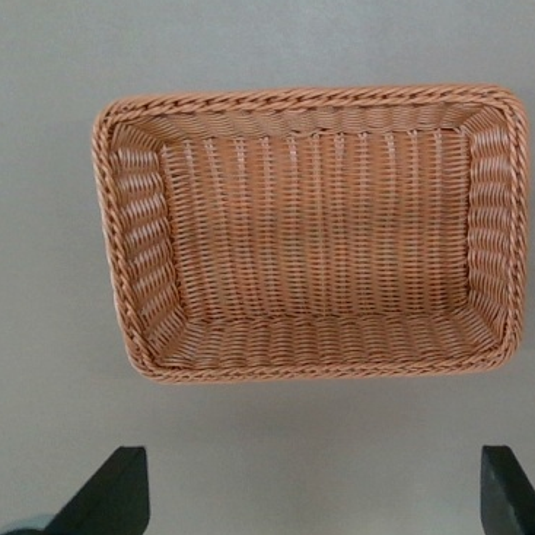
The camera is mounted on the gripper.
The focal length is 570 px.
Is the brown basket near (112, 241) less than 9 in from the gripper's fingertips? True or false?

false

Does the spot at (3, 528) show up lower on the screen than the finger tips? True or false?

true

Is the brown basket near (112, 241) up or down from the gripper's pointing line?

up

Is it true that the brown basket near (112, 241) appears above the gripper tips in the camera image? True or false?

true

